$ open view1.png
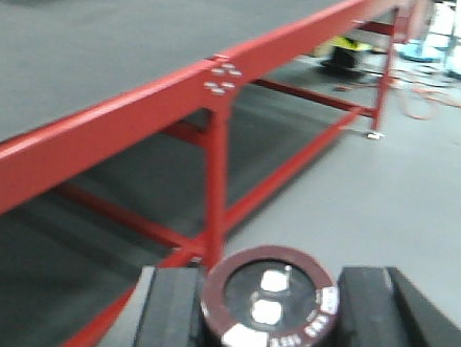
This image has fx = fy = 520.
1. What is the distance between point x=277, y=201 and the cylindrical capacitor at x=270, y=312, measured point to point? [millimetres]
approx. 2052 mm
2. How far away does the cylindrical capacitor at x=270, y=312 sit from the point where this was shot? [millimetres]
approx. 105 mm
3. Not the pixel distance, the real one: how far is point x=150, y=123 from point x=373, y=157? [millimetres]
approx. 1842 mm
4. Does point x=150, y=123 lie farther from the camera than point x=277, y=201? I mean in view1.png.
nope
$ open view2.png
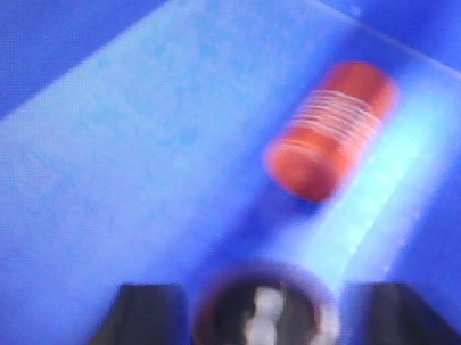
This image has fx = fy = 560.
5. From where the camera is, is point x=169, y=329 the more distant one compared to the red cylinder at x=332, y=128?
nope
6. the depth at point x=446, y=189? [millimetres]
approx. 353 mm
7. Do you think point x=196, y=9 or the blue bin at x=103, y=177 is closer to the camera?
the blue bin at x=103, y=177
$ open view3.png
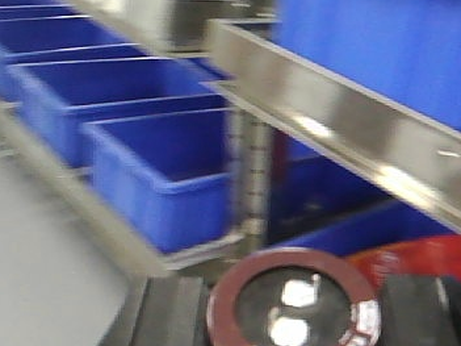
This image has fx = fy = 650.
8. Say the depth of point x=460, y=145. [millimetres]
approx. 662 mm
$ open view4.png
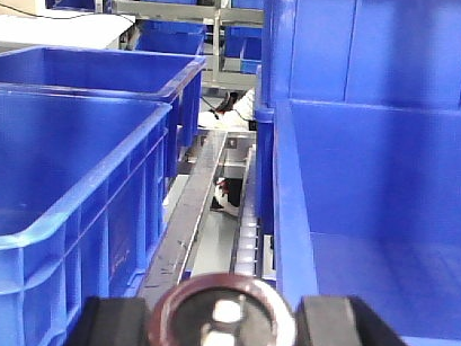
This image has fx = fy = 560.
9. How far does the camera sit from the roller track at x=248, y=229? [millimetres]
approx. 679 mm
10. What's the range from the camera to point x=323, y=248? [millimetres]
approx. 657 mm
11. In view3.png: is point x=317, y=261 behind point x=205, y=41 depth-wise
nope
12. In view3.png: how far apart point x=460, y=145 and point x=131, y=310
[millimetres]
approx. 613 mm
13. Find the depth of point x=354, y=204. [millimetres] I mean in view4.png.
approx. 675 mm
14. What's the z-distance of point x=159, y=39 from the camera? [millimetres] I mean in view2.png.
approx. 405 mm
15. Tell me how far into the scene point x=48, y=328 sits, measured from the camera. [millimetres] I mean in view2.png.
approx. 283 mm
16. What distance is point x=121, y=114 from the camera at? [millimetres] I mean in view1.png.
approx. 889 mm
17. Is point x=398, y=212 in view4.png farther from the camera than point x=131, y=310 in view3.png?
yep
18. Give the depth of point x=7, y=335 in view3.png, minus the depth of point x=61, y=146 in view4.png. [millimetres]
956 mm
